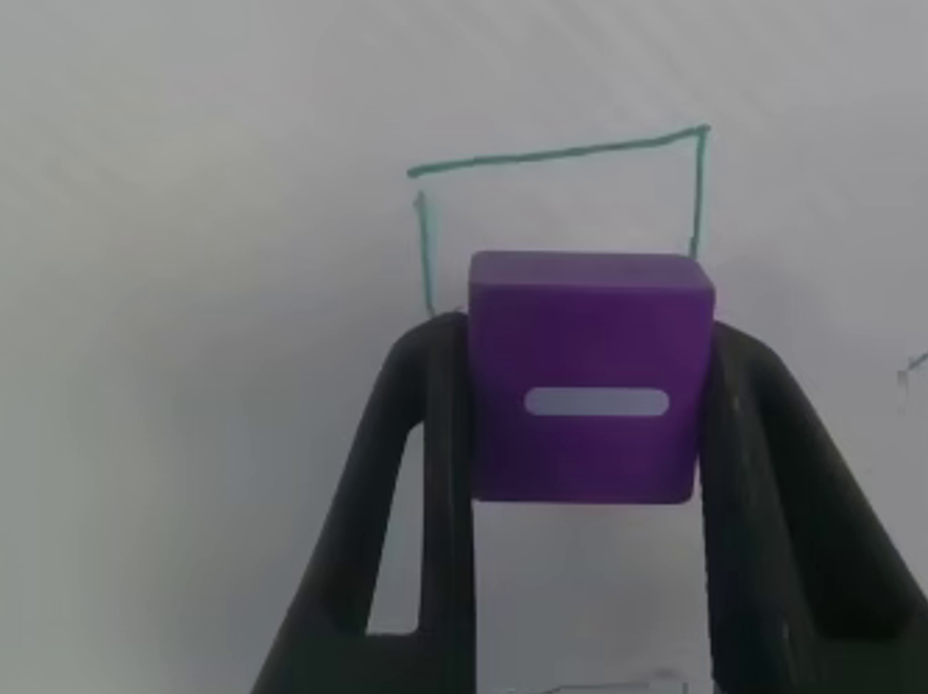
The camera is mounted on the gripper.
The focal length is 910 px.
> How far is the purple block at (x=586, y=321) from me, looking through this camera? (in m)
That's 0.108 m.
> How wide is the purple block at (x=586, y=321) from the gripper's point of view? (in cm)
2.8 cm wide.
